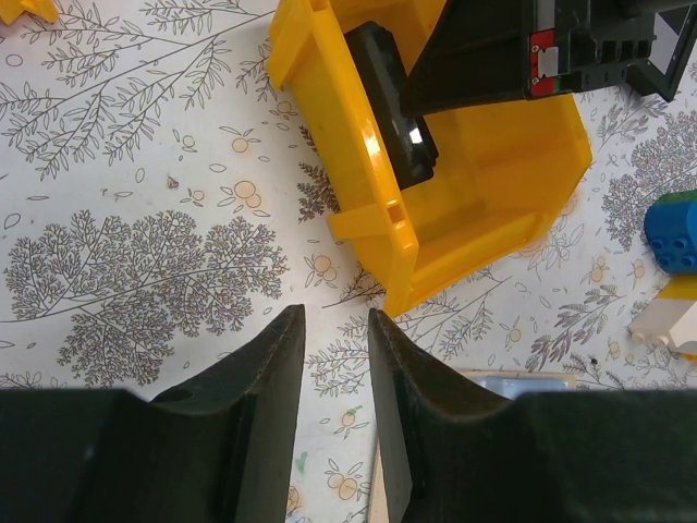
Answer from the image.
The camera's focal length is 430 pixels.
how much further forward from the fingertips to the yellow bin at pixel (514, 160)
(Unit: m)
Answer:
Roughly 0.128 m.
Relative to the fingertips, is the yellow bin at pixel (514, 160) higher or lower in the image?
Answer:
Higher.
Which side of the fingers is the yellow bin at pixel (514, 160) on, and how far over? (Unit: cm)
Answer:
Right: 10.5 cm.
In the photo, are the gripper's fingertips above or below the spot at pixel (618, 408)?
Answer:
Above.
